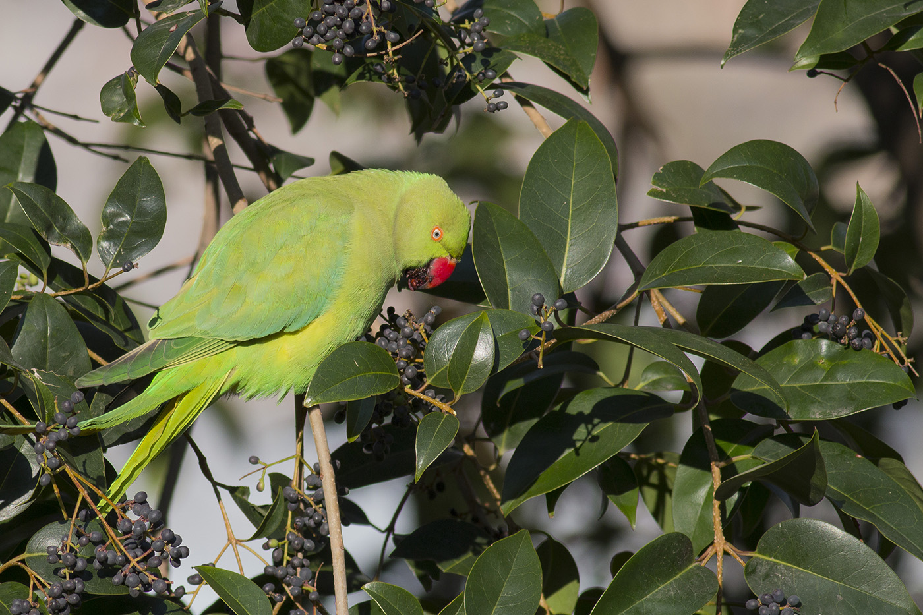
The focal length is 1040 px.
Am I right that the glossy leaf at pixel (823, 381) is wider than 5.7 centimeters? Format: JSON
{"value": false}
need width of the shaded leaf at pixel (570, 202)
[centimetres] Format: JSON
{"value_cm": 5.4}
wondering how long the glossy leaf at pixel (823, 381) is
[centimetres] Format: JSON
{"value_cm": 9.4}
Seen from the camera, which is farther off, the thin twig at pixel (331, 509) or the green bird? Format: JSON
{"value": "green bird"}
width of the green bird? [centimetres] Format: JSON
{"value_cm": 10.8}
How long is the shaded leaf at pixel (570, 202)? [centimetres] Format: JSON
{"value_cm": 9.3}
